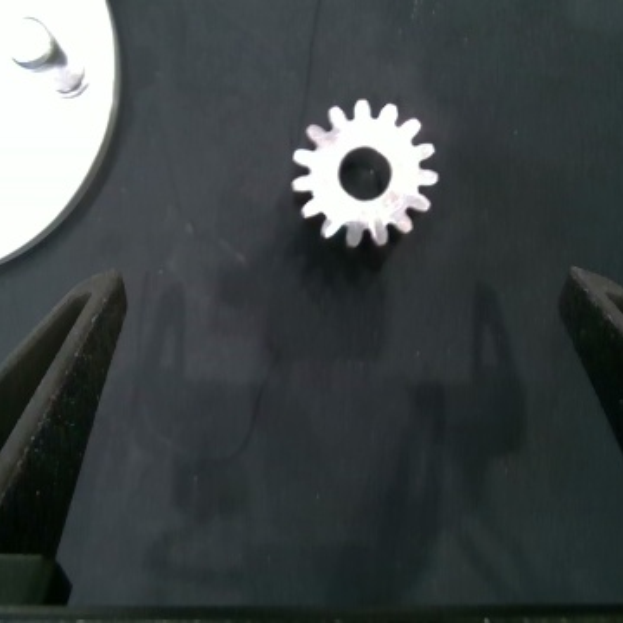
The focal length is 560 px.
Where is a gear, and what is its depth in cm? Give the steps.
Location: (362, 132)
Edges: (359, 101), (368, 230)
Size in the image = sqrt((368 - 359)^2 + (230 - 101)^2) = 129 px
Actual size ≈ 3.7 cm
Depth = focal length * actual size / size in the image = 560 * 3.7 / 129 = 16.1 cm
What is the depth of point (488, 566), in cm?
19.7
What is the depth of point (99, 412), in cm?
19.7
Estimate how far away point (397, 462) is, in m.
0.195
